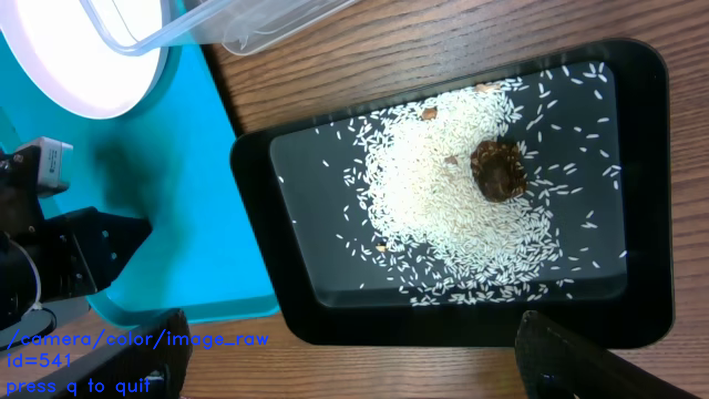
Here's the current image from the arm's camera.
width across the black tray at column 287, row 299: 8 in
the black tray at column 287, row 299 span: 11 in
